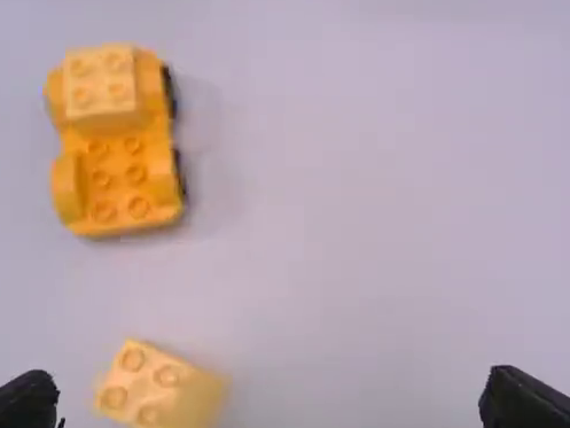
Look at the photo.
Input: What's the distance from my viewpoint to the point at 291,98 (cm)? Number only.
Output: 25.0
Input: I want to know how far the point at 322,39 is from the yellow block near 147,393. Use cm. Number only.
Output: 20.9
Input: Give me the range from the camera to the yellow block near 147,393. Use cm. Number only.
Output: 17.0
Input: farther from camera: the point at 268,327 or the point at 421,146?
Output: point at 421,146
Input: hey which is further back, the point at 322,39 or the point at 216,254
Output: point at 322,39
